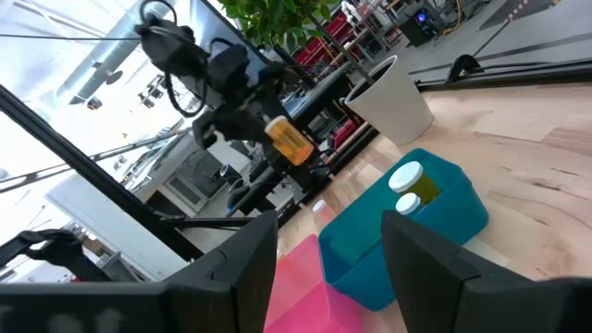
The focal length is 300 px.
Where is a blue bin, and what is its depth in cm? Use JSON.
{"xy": [455, 216], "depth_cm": 30.2}
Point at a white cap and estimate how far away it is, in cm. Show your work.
Location: (405, 176)
Edges: (393, 189), (418, 163)
Apparent span = √((418 − 393)² + (189 − 163)²) = 36 px
Physical span ≈ 4.4 cm
Distance = focal length × physical span ÷ apparent span = 300 × 4.4 ÷ 36 = 36.7 cm
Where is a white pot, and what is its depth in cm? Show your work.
Location: (391, 105)
Edges: (372, 125), (414, 85)
Apparent span = √((414 − 372)² + (125 − 85)²) = 58 px
Physical span ≈ 10.9 cm
Distance = focal length × physical span ÷ apparent span = 300 × 10.9 ÷ 58 = 56.4 cm
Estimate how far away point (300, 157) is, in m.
0.45
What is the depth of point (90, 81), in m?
3.69
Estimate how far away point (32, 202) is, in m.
3.47
